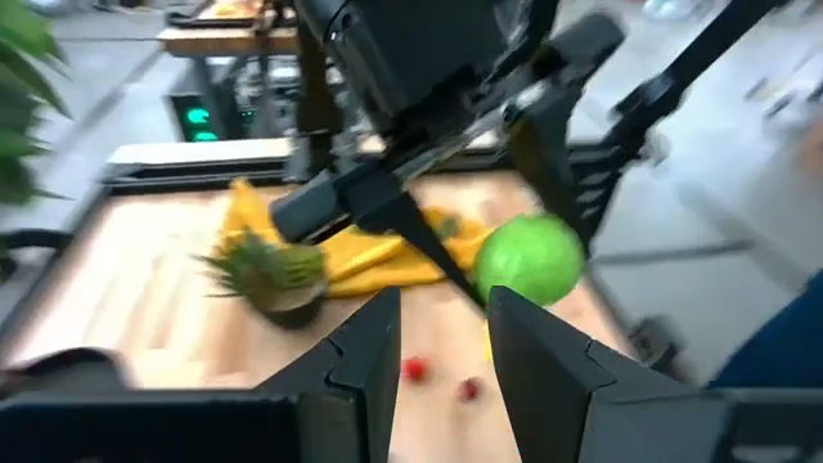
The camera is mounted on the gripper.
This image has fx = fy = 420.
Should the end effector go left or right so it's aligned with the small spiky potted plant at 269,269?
Left
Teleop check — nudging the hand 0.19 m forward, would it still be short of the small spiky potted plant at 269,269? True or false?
True
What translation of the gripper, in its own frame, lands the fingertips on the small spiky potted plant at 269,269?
Left: 0.173 m, then down: 0.139 m, then forward: 0.327 m
